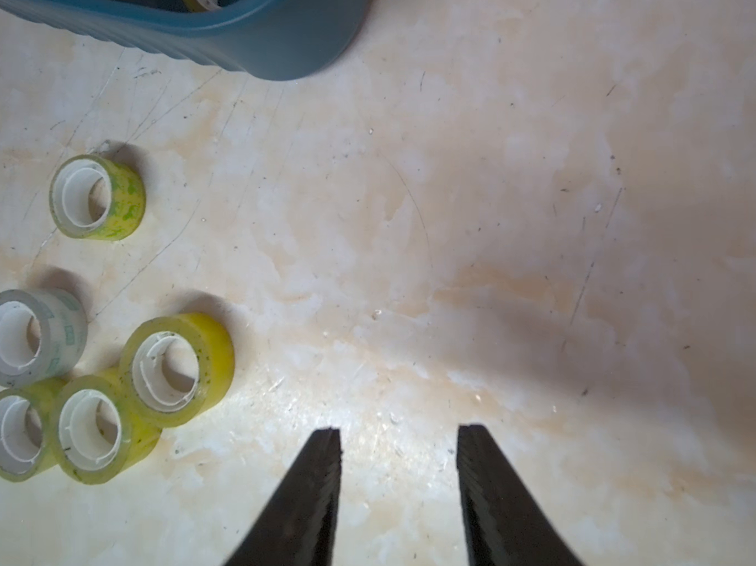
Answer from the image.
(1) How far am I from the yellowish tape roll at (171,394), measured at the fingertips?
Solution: 0.140 m.
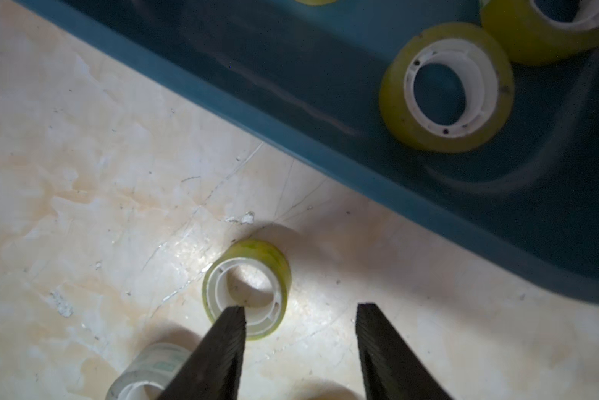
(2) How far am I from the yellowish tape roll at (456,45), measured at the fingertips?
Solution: 0.121 m.
